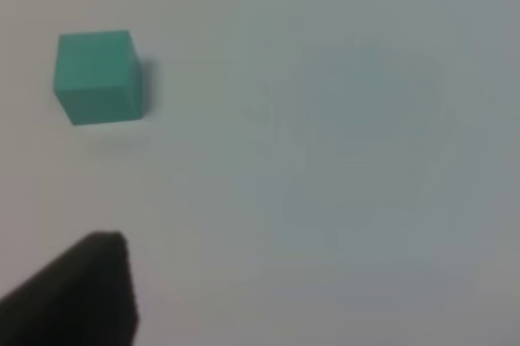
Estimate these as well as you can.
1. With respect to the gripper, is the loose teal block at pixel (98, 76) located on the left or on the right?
Pretty sure it's left.
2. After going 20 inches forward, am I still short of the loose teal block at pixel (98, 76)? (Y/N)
N.
